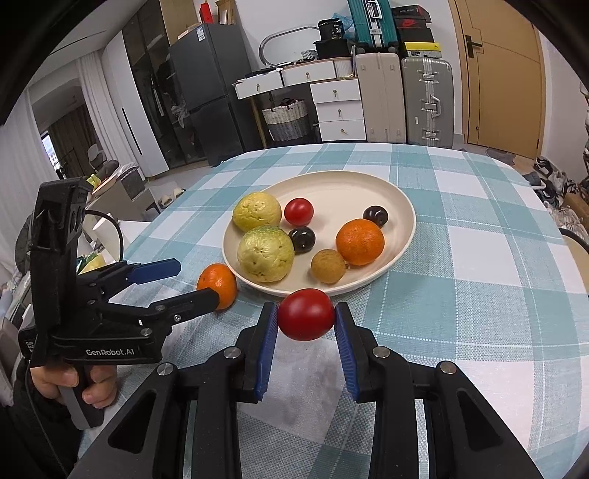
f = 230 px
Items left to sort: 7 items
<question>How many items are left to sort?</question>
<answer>There are 7 items left to sort.</answer>
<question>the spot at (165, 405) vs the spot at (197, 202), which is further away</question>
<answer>The spot at (197, 202) is the farther one.</answer>
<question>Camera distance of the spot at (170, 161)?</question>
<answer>It's 2622 millimetres away.</answer>
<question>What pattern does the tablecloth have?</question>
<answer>Blue and white checks</answer>
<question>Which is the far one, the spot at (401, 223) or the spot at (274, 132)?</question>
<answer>That would be the spot at (274, 132).</answer>
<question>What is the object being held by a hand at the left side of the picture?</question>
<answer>It is a black hand-held gripper with blue-tipped fingers.</answer>
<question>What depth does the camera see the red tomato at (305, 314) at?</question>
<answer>Roughly 114 millimetres from the viewpoint.</answer>
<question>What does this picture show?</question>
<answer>A gripper holds a round red fruit or vegetable over a table with a bowl of colorful produce, while a second hand-held gripper reaches in from the left, with suitcases and drawers in the background.</answer>
